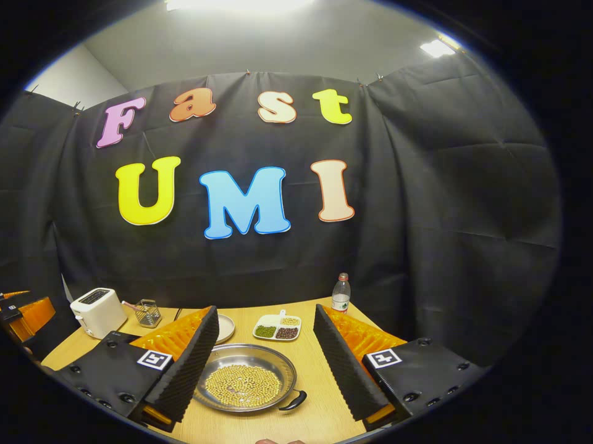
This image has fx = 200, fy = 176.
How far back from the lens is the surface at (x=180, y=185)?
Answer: 27.6 in
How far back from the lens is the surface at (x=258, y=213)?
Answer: 31.0 in
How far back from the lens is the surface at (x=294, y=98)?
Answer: 32.5 in
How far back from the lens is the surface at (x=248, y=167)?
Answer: 30.5 in
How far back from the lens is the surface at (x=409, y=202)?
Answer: 30.8 in
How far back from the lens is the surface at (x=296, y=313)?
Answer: 27.9 in
